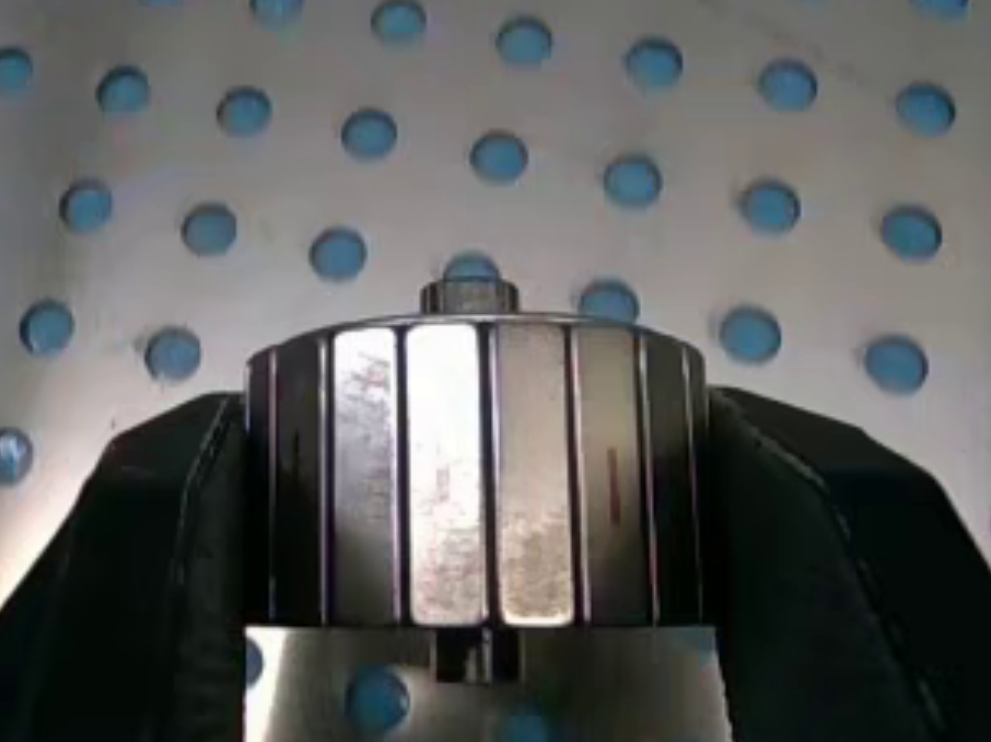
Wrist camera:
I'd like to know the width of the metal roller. ~3.2cm
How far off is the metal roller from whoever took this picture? ~8.9cm
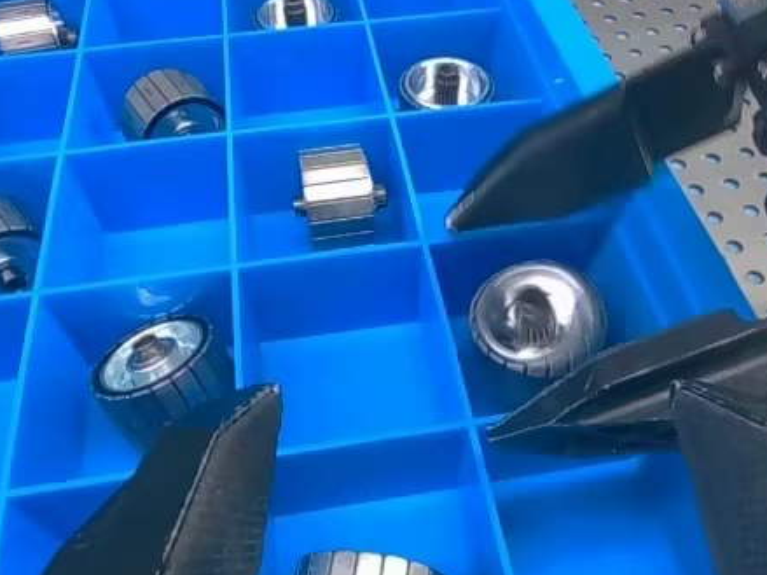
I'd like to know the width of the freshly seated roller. ~3.5cm
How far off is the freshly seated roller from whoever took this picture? ~18.6cm
